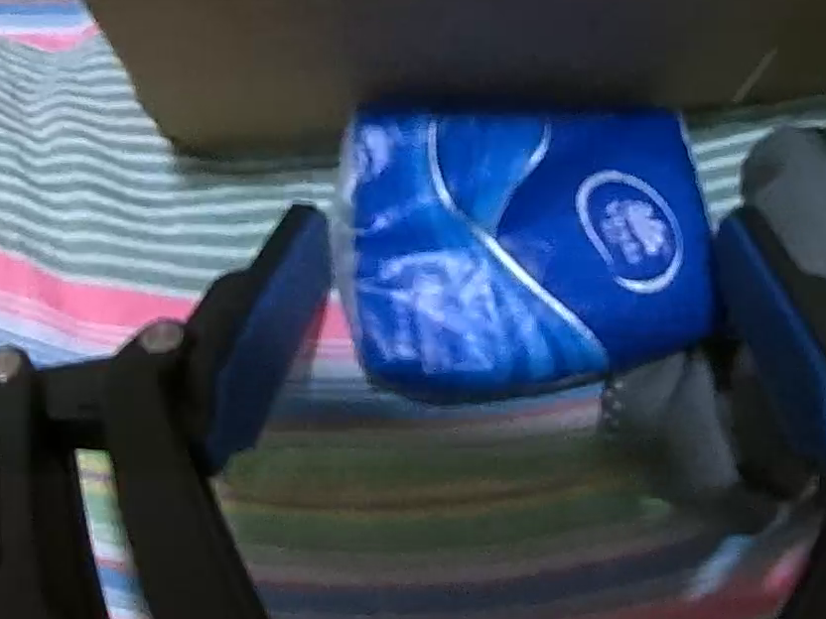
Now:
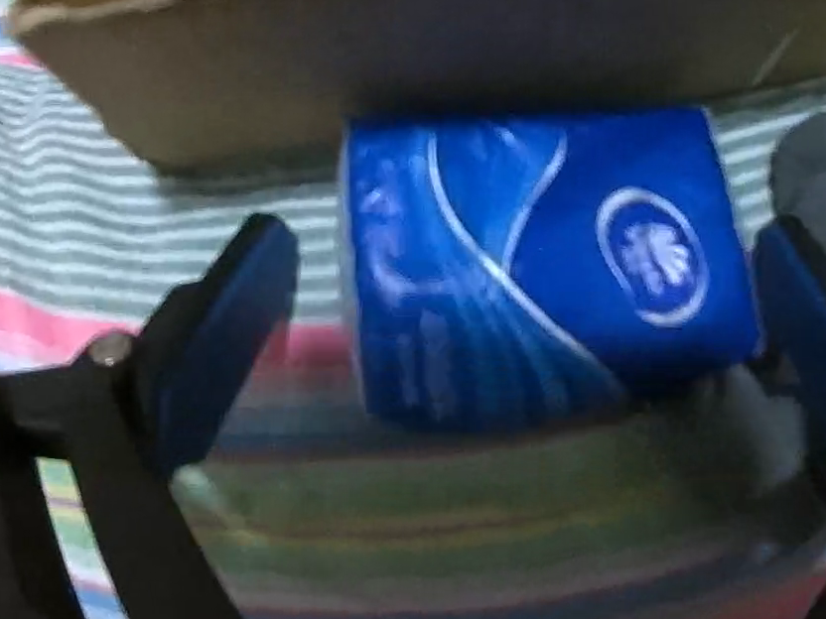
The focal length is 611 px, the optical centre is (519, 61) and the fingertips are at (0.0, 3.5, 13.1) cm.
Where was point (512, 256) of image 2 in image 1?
[500, 225]
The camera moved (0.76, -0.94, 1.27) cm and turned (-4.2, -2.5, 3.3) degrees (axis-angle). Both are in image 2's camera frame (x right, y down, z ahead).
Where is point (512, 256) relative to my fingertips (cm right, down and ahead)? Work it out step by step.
Same point in image 1: (500, 225)
Lens distortion: small
Without the rotation = (500, 225) rotated by (4.2, 2.5, -3.3) degrees = (535, 178)
Shift in y = 178 - 256 = -78 px
Pixels from centre = 178 - 61 = 117 px
Depth = (focal length × move down - pixels from centre × move ahead) / shift = (611 × (-0.94) - 117 × 1.27) / (-78) = (-574.34 - 148.59) / (-78) = -722.93 / (-78) = 9.3 cm
Right of the camera = (x - centre x) × depth / focal length = (512 - 519) × 9.3 / 611 = -0.1 cm
Down from the camera = (y - centre y) × depth / focal length = (256 - 61) × 9.3 / 611 = 3.0 cm
From the fingertips = (right, down, depth) - fingertips = (-0.1, 3.0, 9.3) - (0.0, 3.5, 13.1) = (-0.1, -0.5, -3.8) cm
Between the fingers? maybe
